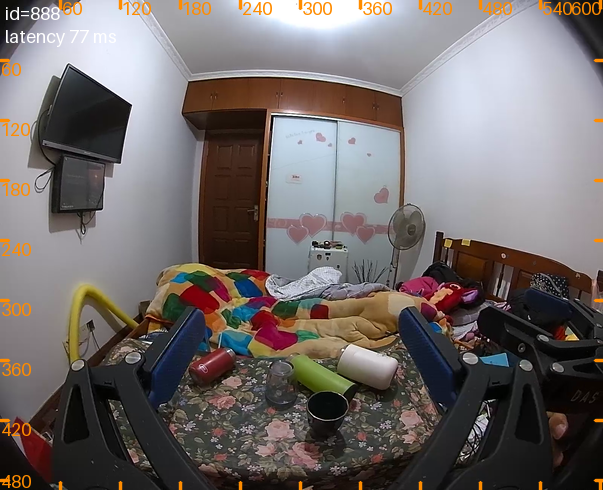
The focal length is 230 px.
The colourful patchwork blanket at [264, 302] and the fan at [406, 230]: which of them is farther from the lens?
the fan
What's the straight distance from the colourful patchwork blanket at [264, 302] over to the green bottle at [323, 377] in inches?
about 26.2 inches
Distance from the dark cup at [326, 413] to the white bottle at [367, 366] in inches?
about 5.9 inches
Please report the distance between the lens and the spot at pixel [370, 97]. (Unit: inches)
about 87.2 inches
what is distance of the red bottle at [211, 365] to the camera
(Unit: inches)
about 17.7 inches
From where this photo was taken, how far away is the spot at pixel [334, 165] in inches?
about 91.5 inches
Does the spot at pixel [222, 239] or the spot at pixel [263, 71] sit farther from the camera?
the spot at pixel [222, 239]
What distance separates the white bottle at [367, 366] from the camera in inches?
about 17.7 inches
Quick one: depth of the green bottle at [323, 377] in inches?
about 17.0 inches
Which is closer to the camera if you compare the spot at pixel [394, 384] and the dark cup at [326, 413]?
the dark cup at [326, 413]
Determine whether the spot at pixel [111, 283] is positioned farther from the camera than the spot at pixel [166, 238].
no
